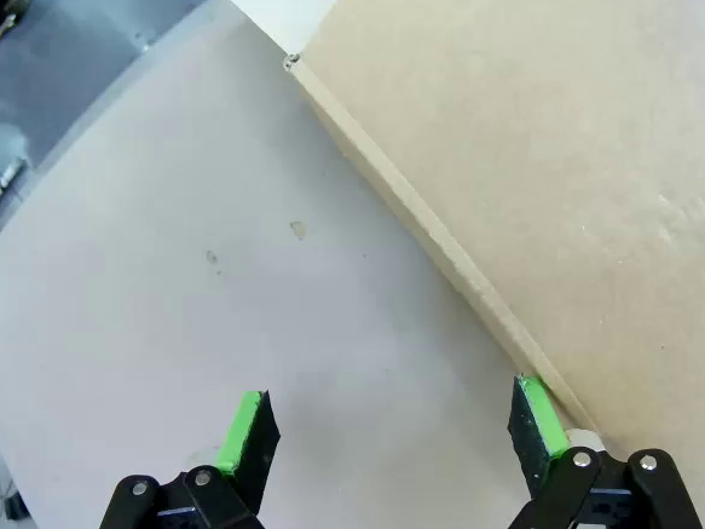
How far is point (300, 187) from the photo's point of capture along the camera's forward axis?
26.6 centimetres

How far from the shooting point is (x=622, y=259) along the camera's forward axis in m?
0.109

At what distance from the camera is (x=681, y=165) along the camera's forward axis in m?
0.097

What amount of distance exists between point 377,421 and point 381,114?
171 mm

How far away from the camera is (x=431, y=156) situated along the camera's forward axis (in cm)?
13.4

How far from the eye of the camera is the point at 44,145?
4.781 feet

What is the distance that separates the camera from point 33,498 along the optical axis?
28.6 centimetres

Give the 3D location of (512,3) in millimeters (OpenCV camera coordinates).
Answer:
(48, -78, 109)

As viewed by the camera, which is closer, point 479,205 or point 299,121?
point 479,205

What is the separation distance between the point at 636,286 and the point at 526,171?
4.8 centimetres

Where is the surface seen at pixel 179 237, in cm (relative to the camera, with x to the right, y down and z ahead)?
(-11.6, -1.8, 28.0)

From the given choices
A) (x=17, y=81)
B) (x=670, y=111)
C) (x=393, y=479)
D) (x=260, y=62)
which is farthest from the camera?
(x=17, y=81)

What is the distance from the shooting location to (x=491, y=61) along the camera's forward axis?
0.119 metres

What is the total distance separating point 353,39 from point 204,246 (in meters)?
0.178

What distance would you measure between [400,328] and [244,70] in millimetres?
207

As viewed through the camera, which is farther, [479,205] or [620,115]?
[479,205]

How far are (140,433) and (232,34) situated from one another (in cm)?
30.0

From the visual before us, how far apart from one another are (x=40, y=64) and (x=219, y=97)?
203.0cm

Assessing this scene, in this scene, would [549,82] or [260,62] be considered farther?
[260,62]

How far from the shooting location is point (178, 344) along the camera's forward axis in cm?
27.0

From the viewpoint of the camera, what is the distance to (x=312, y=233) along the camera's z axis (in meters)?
0.261

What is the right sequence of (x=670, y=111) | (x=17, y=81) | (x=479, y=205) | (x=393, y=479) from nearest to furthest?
(x=670, y=111)
(x=479, y=205)
(x=393, y=479)
(x=17, y=81)

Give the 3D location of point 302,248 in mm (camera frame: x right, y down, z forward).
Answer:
(-30, -9, 261)
